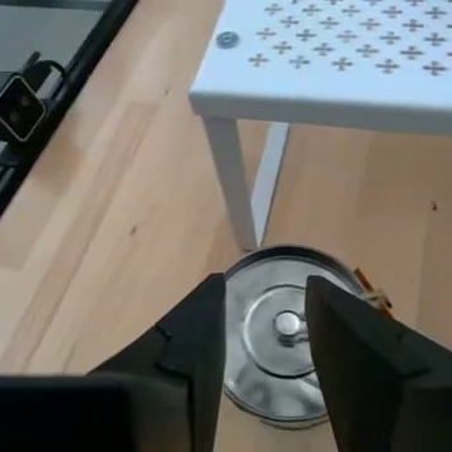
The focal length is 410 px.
- Tell me the gap between the fingertips and the round silvery metal holder at (x=284, y=332). Give it in cm. Round it. Return JSON.
- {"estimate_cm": 7}
